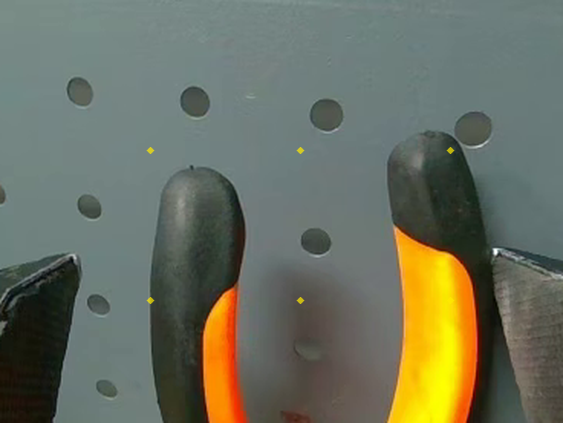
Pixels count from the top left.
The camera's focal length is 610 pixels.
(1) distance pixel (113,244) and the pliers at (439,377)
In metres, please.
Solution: 0.080 m.
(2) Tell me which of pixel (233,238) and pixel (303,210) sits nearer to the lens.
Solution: Pixel (233,238).
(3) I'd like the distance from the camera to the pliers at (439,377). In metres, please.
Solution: 0.113 m.
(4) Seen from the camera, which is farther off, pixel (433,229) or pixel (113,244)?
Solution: Pixel (113,244).
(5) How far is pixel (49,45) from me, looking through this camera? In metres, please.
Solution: 0.129 m.
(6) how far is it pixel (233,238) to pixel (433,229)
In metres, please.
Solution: 0.035 m.
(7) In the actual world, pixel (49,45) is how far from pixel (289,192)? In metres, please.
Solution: 0.062 m.
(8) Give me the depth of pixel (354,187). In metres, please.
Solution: 0.126 m.
